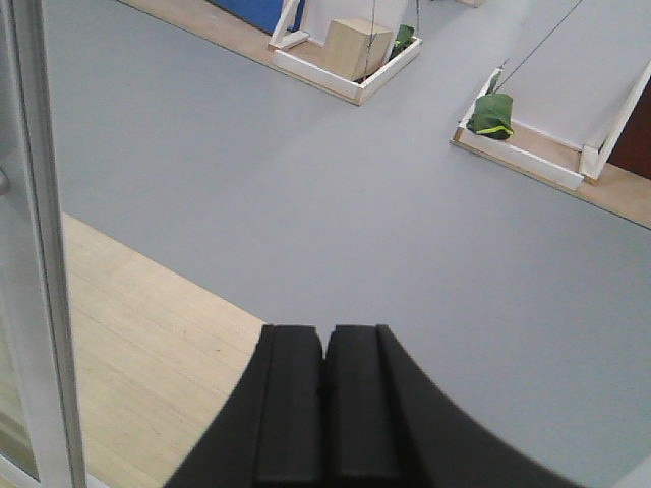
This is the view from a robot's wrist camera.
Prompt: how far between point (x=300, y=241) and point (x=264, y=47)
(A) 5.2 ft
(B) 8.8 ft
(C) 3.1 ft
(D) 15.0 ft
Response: A

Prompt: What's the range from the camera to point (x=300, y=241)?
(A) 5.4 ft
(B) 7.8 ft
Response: A

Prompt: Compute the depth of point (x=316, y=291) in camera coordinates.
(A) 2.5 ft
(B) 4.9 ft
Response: B

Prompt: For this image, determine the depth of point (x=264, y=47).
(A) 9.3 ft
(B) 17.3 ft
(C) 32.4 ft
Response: A

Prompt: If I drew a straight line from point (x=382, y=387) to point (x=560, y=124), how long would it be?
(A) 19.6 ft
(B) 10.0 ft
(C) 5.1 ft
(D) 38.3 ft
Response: B

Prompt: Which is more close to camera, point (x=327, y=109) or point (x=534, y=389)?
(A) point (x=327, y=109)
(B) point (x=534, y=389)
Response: B

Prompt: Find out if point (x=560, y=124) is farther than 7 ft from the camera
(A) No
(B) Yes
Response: B

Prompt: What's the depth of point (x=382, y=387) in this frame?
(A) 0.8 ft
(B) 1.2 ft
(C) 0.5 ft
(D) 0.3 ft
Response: D

